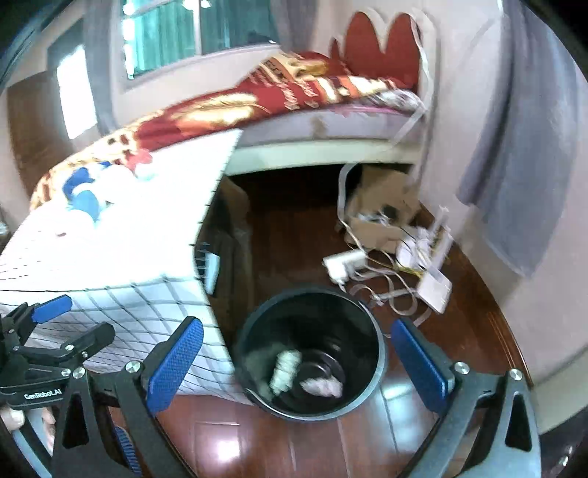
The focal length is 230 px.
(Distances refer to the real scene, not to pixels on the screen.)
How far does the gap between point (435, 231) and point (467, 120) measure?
1.520ft

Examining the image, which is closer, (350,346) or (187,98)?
(350,346)

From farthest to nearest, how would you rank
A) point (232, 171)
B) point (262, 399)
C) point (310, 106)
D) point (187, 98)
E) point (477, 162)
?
point (187, 98) > point (232, 171) > point (310, 106) > point (477, 162) > point (262, 399)

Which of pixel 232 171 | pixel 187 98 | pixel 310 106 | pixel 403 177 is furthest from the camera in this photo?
pixel 187 98

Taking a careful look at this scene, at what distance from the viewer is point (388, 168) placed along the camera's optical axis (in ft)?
2.839

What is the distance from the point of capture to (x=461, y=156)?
0.584 metres

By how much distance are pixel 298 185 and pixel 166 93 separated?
1.703m

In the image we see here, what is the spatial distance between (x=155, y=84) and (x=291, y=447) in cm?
263.9

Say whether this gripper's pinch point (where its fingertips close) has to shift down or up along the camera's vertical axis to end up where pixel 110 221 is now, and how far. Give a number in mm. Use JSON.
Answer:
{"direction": "up", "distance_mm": 89}

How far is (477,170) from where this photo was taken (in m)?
0.390

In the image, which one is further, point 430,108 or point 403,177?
point 403,177

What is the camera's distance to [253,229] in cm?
93.7

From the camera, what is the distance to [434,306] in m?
0.592

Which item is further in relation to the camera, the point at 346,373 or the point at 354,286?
the point at 354,286

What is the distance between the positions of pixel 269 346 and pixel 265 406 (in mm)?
199

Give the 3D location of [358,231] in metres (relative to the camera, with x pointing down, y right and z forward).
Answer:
(-0.080, 0.221, 0.776)

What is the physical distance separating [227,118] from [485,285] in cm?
100.0

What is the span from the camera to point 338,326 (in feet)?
1.471

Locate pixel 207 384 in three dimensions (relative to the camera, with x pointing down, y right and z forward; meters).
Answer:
(0.246, -0.167, 0.349)

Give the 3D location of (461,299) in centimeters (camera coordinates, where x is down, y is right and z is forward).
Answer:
(15.8, 56.6, 61.4)

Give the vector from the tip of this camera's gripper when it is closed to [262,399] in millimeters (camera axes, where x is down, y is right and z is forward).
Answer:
(171, -49, 143)

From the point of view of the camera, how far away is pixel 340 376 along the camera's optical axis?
49.4cm

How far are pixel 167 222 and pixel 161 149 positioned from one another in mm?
521

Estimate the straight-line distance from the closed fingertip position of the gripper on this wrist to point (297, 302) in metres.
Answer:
0.297

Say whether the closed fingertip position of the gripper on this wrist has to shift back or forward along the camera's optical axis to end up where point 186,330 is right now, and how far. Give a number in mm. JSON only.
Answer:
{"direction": "back", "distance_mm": 35}

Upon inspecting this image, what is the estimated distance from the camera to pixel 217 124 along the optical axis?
22.81 inches

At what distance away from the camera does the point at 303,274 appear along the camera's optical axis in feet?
2.489
